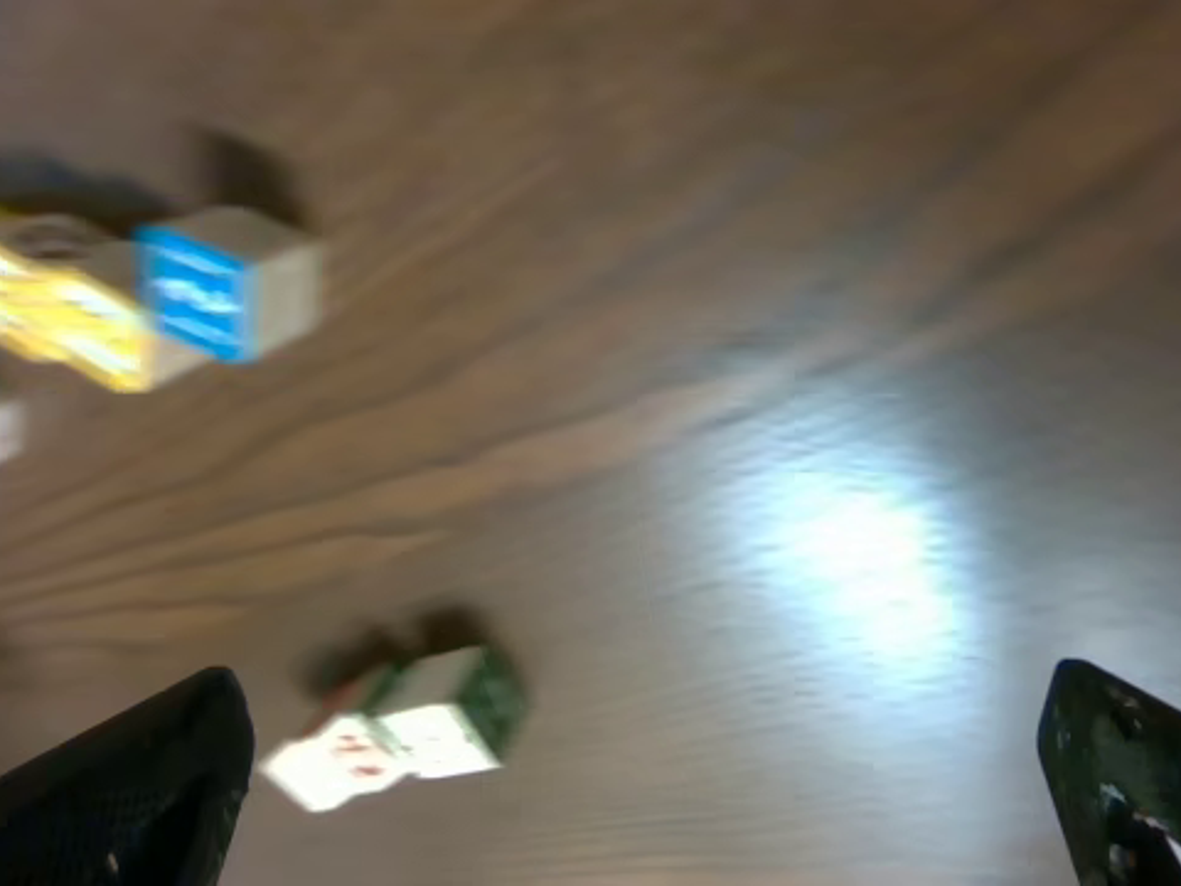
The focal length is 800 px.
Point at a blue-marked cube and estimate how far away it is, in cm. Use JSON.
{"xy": [230, 267], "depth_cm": 20.1}
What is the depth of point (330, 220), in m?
0.222
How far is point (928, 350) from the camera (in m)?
0.191
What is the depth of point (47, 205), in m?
0.248
